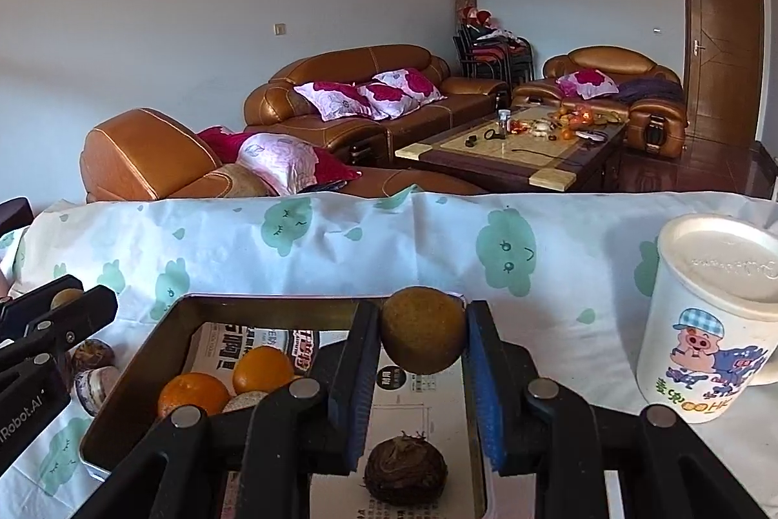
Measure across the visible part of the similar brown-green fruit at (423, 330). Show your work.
Actual size: about 2.6 cm
Edges: (423, 286), (423, 374)
Size in pixels = 374 - 286 = 88 px
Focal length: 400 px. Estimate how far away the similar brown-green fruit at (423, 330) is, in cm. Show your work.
Distance = focal length * actual size / size in pixels = 400 * 2.6 / 88 = 11.8 cm
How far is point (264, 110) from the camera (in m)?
2.42
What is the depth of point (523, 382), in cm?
8.0
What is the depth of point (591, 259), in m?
0.27
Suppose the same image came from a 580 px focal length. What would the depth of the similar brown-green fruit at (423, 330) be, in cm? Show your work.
Distance = focal length * actual size / size in pixels = 580 * 2.6 / 88 = 17.1 cm
